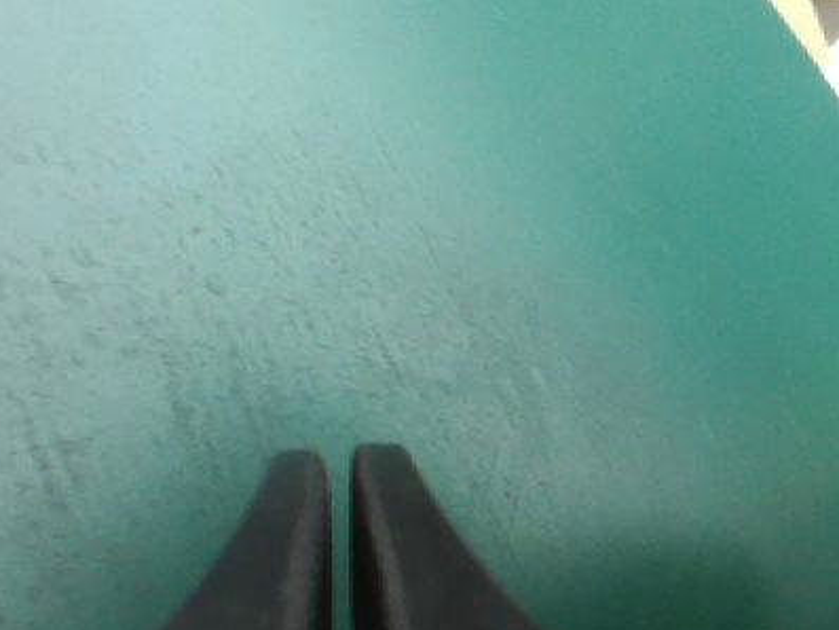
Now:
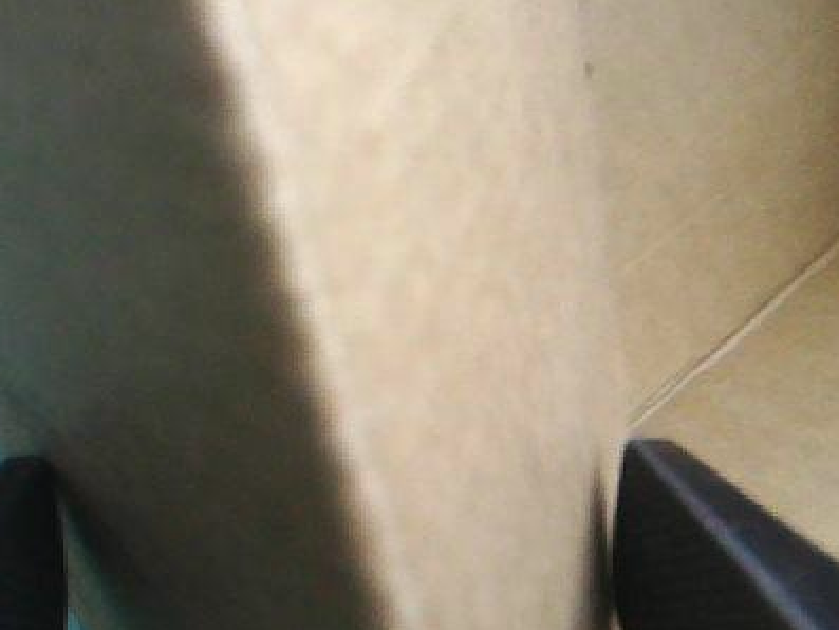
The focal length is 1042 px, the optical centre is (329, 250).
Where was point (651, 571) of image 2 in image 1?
on the gripper
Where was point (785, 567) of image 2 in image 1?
on the gripper
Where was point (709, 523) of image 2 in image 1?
on the gripper
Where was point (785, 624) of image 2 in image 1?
on the gripper
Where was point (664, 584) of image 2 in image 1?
on the gripper
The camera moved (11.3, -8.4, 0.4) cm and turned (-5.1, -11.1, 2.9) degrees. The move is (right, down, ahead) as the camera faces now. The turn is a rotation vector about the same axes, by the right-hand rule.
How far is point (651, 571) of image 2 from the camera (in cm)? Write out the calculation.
Same point in image 1: it moves with the camera, so can't triangulate
Depth by eye: about 10.7 cm
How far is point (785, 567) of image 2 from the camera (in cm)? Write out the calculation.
Same point in image 1: it moves with the camera, so can't triangulate
Depth by eye: about 8.8 cm
